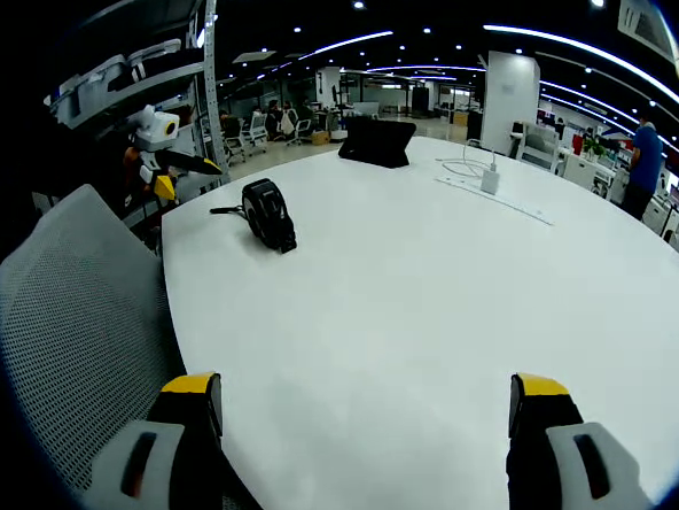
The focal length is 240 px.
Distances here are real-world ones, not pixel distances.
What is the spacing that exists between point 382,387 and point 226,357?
0.142 m

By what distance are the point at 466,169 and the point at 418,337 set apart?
0.604 meters

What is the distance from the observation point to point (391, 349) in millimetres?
194

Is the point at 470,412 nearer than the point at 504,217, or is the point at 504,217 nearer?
the point at 470,412

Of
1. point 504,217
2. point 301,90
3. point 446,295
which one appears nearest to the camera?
point 446,295

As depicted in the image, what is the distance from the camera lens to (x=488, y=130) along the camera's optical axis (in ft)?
14.175

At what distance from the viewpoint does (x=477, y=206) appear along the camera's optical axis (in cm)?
40.9

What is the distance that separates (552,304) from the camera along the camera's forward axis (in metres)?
0.201

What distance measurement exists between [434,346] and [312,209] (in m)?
0.315

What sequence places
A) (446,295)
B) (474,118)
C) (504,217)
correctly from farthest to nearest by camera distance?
(474,118)
(504,217)
(446,295)

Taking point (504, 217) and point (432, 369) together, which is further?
point (504, 217)

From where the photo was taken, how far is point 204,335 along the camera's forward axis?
216 mm

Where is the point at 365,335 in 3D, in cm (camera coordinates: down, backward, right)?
(7.2, -20.9, 2.3)

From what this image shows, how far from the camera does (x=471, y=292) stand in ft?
0.775

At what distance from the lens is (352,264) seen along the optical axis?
0.958ft

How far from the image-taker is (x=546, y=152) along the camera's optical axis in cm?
182.7

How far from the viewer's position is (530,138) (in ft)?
6.427

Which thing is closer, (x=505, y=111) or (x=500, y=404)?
(x=500, y=404)

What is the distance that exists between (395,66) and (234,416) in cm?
747.1

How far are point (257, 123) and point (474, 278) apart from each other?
5.368 m

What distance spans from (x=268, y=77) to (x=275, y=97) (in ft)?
2.136

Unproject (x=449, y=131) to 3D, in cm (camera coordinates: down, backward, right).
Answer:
(-292.5, -476.3, 249.8)

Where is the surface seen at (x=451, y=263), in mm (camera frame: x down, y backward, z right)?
(10, -279, 138)
